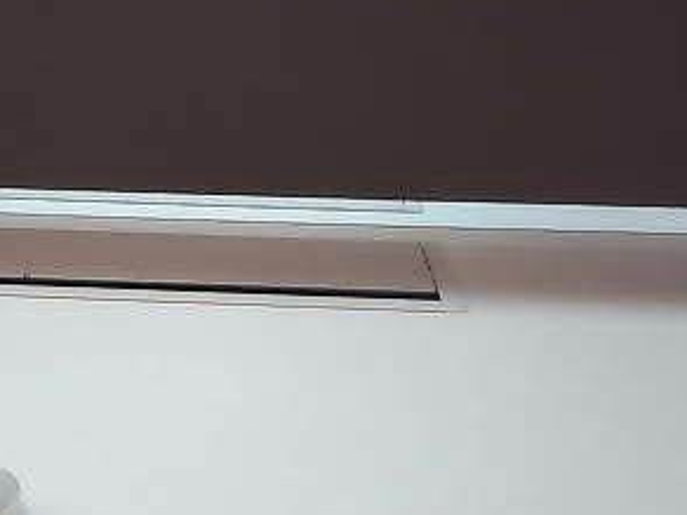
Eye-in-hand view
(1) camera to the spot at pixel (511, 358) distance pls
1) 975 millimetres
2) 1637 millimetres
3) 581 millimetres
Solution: 3
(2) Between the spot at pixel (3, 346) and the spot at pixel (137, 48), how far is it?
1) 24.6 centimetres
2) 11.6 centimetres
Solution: 1
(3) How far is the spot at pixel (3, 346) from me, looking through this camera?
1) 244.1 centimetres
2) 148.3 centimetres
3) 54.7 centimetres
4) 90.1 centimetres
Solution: 3
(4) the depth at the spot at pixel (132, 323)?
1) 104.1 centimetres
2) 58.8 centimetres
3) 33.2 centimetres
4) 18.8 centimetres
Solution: 2
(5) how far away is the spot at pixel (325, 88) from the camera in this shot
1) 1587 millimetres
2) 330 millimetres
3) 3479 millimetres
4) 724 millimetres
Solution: 4
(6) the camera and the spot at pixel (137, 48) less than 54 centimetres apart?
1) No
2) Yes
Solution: 1
